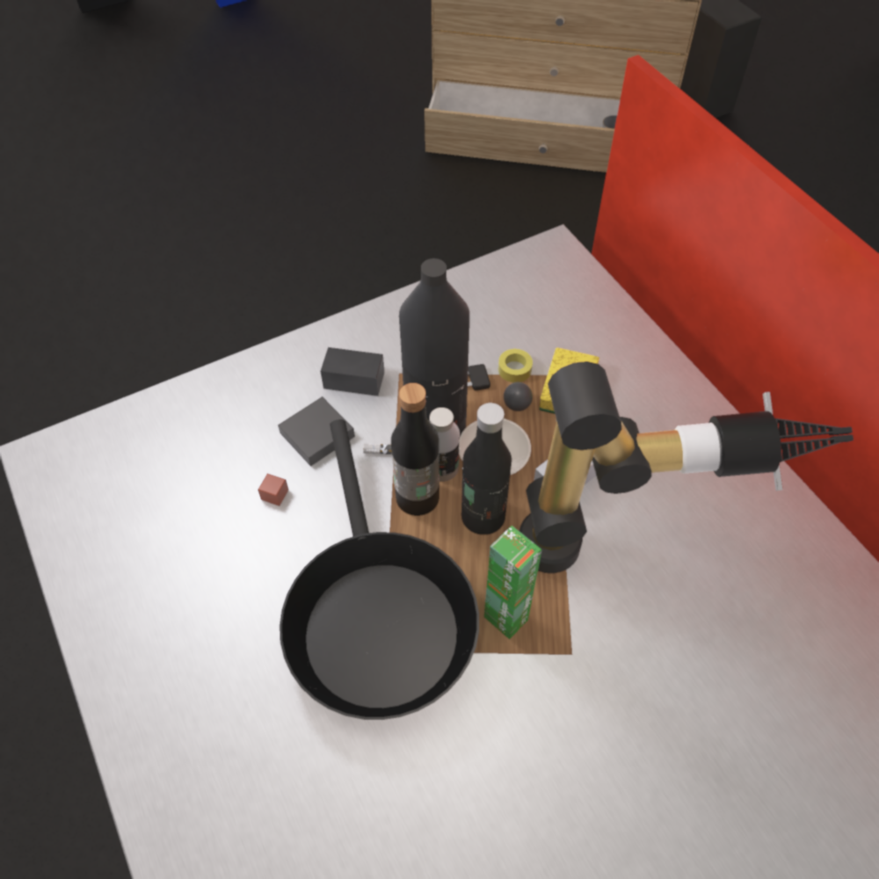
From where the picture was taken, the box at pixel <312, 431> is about 1.230 m away.
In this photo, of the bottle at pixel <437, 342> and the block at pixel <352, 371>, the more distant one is the block.
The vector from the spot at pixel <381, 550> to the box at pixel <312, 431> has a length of 0.217 m.
